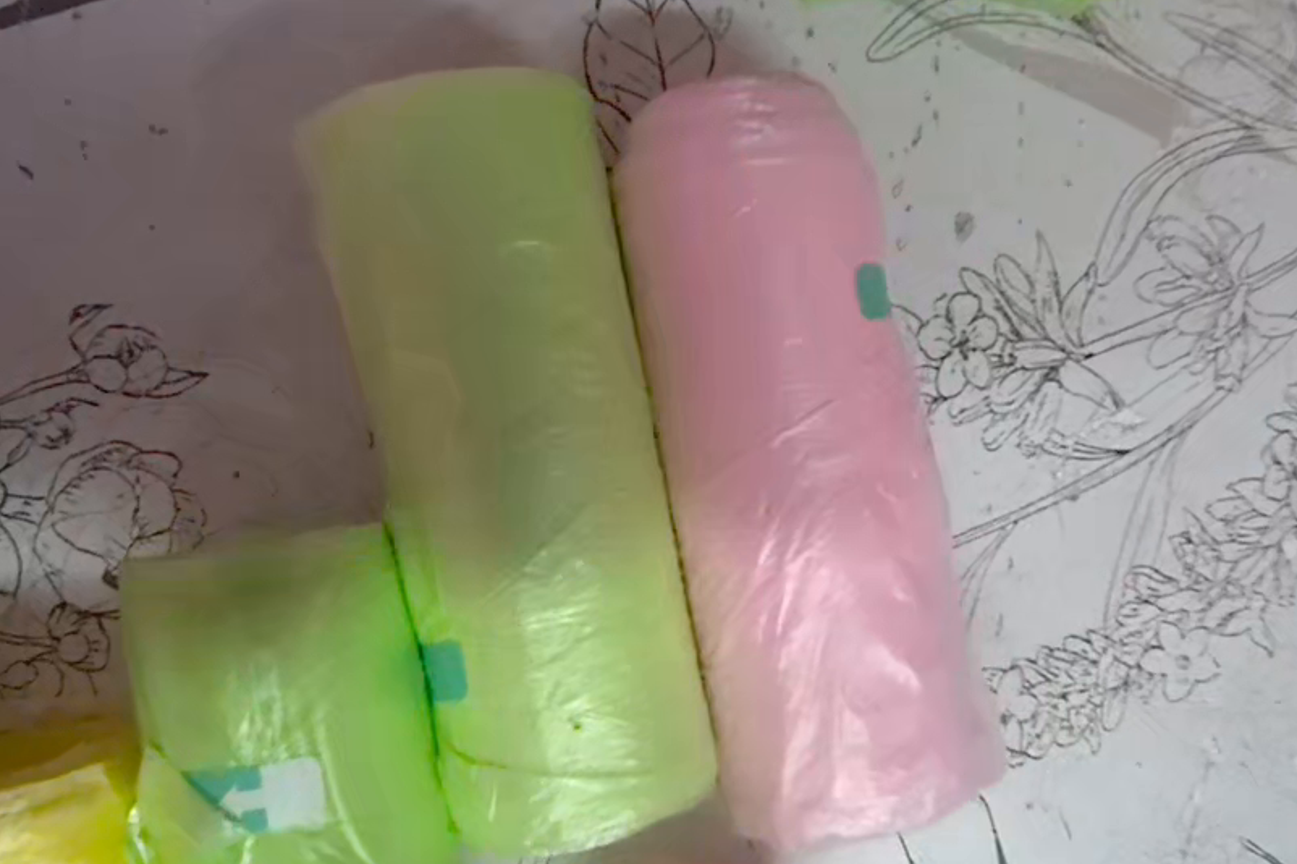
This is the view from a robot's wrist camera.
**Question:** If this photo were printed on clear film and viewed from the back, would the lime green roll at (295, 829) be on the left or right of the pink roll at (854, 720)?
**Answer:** Right.

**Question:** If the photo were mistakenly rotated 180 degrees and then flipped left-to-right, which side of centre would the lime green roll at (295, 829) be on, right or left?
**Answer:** Left.

